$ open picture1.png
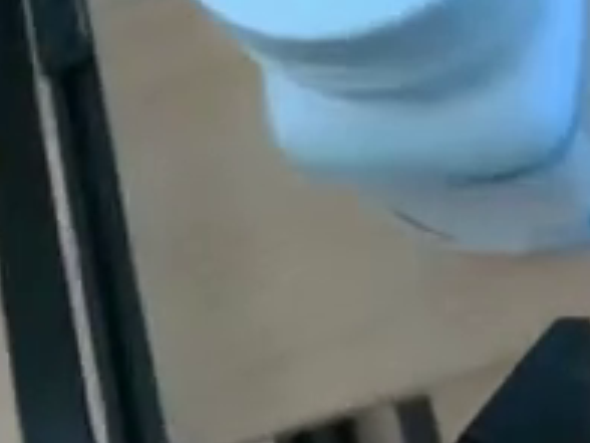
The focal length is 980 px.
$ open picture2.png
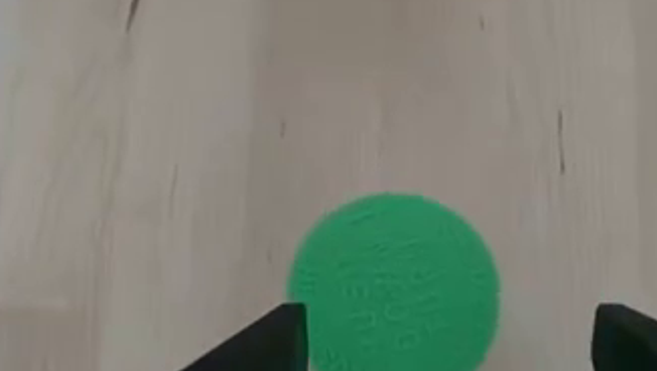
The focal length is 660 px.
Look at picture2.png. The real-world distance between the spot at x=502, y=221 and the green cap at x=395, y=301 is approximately 11cm.
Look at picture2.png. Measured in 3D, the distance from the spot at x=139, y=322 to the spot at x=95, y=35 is 11cm.
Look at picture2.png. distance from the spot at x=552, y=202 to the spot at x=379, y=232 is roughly 12cm
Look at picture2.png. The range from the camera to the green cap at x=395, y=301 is 13cm.
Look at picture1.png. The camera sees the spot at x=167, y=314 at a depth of 18cm.
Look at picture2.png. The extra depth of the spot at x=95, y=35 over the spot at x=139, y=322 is 3cm.
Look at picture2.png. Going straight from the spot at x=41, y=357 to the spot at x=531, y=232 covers 17cm.
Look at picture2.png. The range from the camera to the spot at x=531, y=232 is 22cm.
